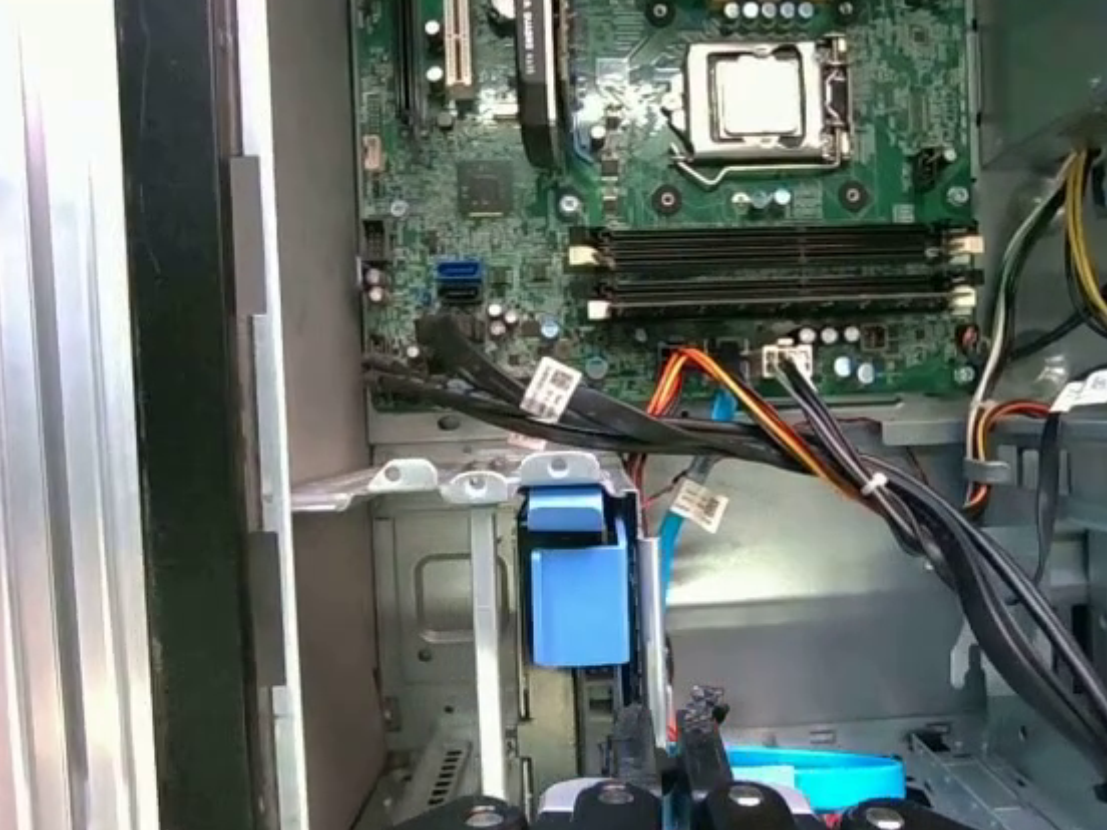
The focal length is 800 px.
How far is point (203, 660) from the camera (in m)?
0.15
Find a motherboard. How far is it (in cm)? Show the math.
Pixel: (638, 149)
Edges: (361, 171), (971, 171)
Span in pixels = 971 − 361 = 610 px
Actual span ≈ 24.4 cm
Depth = focal length × actual span / span in pixels = 800 × 24.4 / 610 = 32.0 cm
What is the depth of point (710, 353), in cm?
30.2
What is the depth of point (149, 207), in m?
0.15
